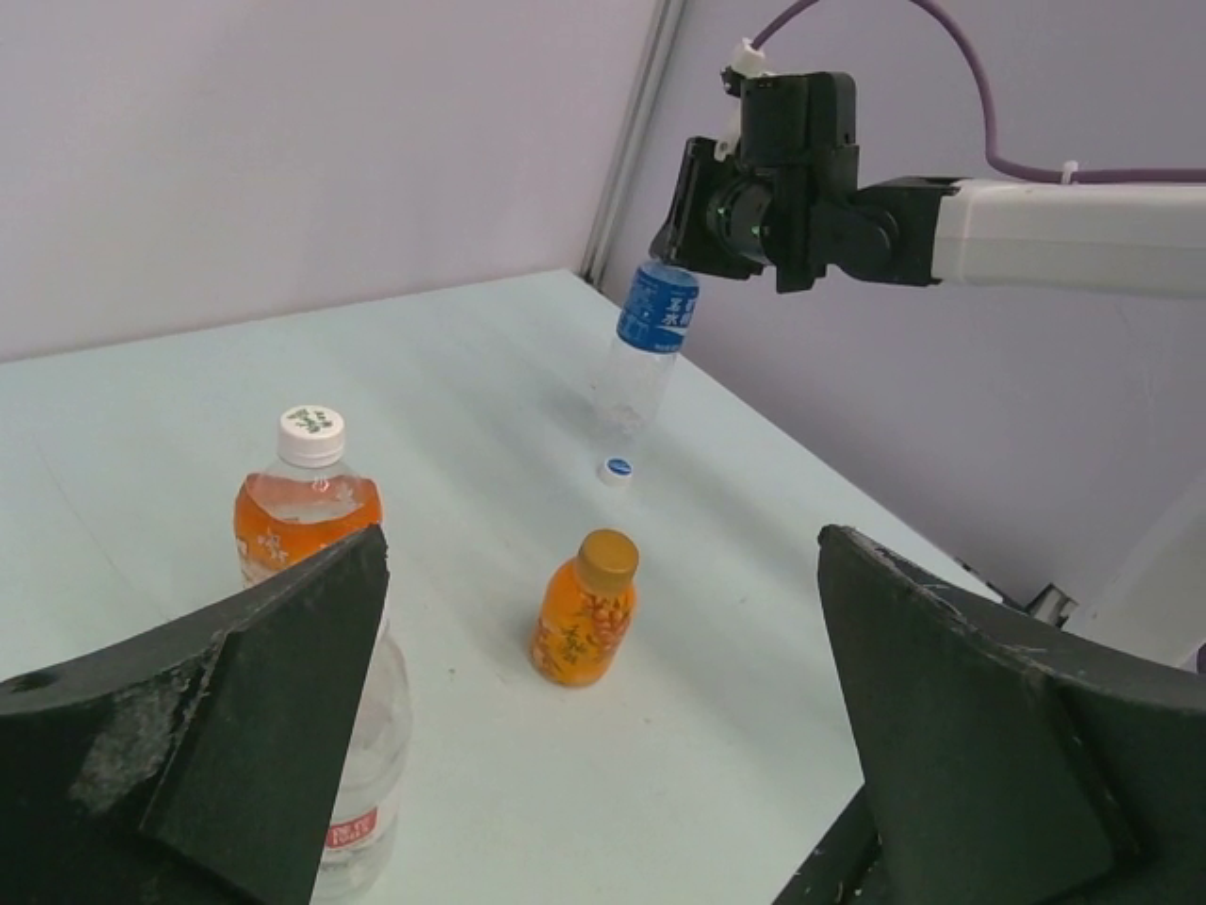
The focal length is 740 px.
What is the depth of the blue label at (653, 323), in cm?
67.5
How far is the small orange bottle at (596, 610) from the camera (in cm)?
50.8
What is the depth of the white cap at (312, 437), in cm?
32.4
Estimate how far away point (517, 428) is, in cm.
74.6
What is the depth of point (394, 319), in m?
0.832
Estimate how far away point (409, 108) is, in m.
0.741
